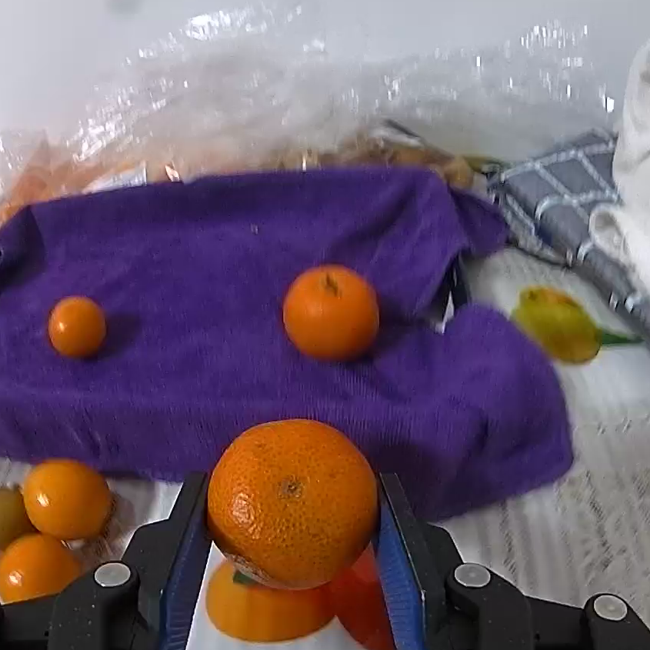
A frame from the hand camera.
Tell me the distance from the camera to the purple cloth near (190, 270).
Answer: 28.4 centimeters
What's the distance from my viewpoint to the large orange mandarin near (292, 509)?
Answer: 9.6 centimeters
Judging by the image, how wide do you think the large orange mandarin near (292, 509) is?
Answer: 3.9 centimeters
